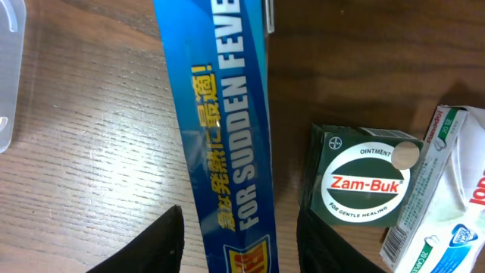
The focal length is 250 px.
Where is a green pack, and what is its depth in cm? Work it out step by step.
Pixel: (362, 158)
Edge pixels: (306, 167), (413, 185)
Apparent size = √((413 − 306)² + (185 − 167)²) = 109 px
Real size ≈ 6.7 cm
Depth = focal length × real size / apparent size = 250 × 6.7 / 109 = 15.4 cm
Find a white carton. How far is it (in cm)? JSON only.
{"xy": [433, 243], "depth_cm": 16.1}
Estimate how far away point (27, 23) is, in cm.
14.4
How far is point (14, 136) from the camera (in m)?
0.165
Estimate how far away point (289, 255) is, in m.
0.201
